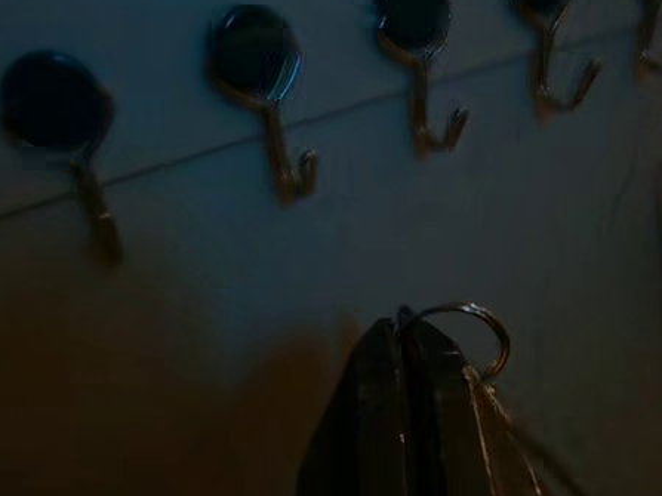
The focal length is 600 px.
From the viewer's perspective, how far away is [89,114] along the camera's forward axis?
119 mm

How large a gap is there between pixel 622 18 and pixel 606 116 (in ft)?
0.09

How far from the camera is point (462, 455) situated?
0.07m

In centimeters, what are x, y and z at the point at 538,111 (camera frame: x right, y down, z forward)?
(5.6, -3.6, 16.0)

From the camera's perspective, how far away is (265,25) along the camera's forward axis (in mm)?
128

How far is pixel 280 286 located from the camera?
0.14 m

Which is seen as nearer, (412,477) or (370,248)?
(412,477)

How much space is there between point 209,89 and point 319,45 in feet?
0.09

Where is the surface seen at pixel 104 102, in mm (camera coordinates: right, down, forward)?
(-44, -28, 119)

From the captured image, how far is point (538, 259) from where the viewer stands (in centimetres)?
17.2

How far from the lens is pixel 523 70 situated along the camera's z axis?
156mm

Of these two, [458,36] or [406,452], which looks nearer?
[406,452]

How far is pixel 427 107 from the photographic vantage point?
14.8cm

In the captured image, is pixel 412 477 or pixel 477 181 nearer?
pixel 412 477

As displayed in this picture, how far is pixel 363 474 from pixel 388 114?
9.5cm

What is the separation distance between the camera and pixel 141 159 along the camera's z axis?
0.13 metres

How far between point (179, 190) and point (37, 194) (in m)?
0.03

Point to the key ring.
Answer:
(474, 330)
